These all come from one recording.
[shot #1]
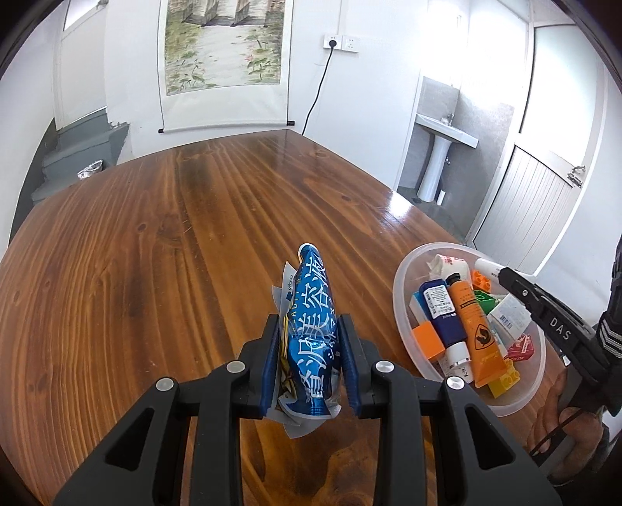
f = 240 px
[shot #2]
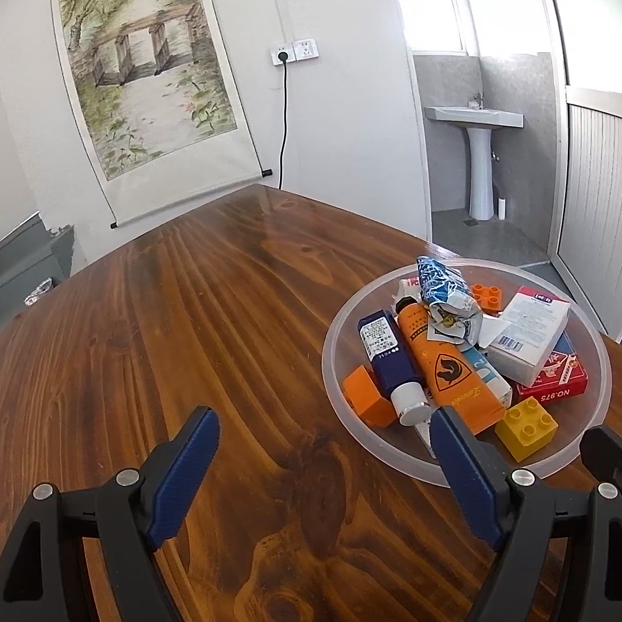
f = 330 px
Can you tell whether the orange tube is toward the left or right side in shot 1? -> Right.
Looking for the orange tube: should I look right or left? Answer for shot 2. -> Right.
